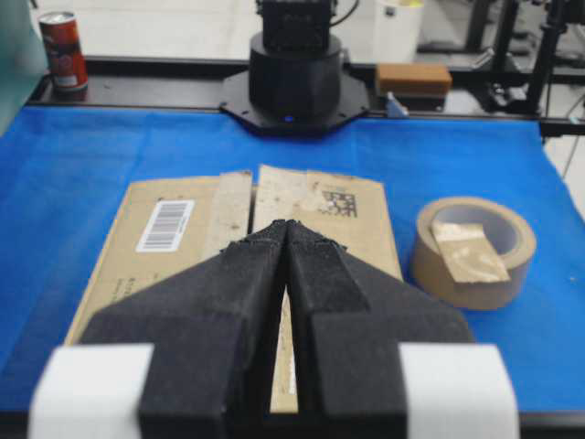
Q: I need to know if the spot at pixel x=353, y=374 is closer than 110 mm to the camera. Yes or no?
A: Yes
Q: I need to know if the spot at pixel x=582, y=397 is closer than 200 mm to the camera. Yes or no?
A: No
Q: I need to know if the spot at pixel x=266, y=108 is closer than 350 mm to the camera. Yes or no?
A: No
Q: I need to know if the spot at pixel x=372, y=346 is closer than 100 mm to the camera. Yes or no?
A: Yes
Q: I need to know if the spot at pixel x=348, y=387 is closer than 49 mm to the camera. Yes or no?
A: No
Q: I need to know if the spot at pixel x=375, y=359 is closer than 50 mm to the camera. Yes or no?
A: No
